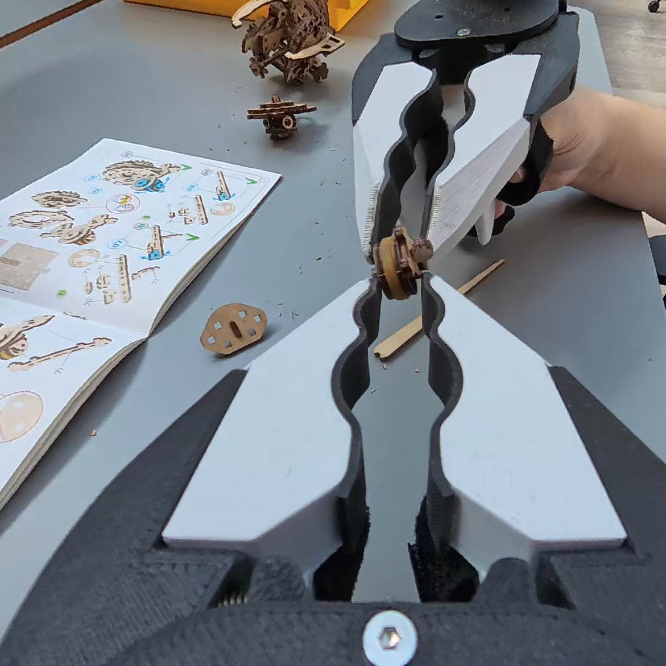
Q1. Give an estimate of the distance between point <230, 421> and point <143, 525>. Report lengths in cm.
A1. 2.1 cm

Q2. how far away is point <638, 122> from point <520, 68>
Report lengths in cm.
A2. 14.6 cm

Q3. Tell me the distance from the camera to point <113, 272>. Report lengths in cm.
A3. 26.5 cm

Q4. Is point <143, 525> at less than 5 cm from the camera?
A4. No

Q5. how about point <638, 122>, is it farther than 40 cm from the camera
A5. No

Q6. Tell me which of point <520, 68> and point <230, 421> is more distant from the lens.
A6. Point <520, 68>

Q7. how far apart point <113, 272> and point <168, 276>
Report lengths in cm.
A7. 2.9 cm

